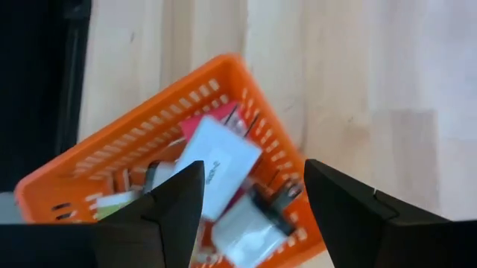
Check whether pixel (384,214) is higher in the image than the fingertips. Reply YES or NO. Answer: NO
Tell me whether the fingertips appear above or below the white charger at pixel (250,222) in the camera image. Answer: above
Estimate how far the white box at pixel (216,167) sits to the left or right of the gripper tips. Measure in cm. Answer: 2 cm left
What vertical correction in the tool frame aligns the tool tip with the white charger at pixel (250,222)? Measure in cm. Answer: 3 cm down
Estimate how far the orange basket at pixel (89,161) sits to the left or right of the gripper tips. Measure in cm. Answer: 11 cm left
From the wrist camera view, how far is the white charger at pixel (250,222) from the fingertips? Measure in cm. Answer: 3 cm
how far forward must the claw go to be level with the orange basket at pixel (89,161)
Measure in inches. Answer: 2 in
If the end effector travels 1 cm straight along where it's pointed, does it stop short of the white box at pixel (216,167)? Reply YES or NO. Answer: YES
